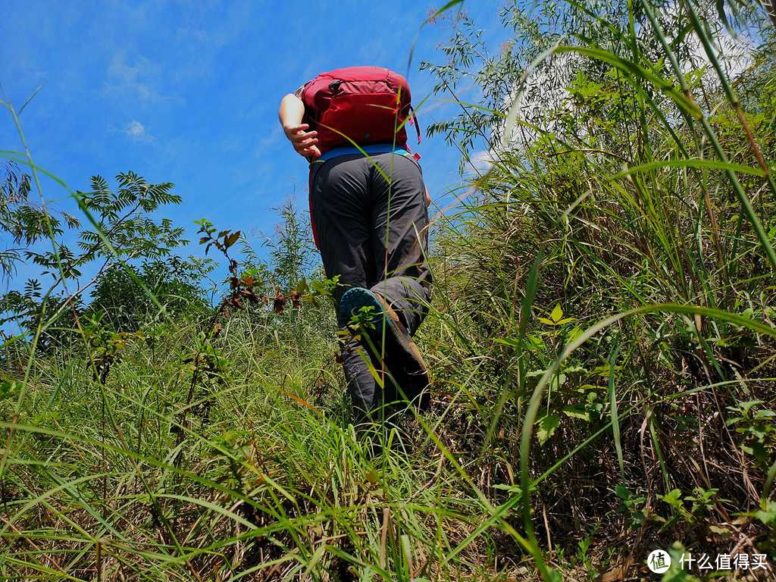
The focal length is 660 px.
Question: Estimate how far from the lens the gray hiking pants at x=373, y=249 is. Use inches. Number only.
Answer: 80.2

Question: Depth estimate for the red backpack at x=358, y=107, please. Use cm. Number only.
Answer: 198.8

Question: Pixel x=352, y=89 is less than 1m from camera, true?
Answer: No

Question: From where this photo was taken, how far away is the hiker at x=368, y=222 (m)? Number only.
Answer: 2.023

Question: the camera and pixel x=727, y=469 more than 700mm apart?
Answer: Yes

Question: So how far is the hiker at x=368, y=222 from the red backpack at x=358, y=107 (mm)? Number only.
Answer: 346

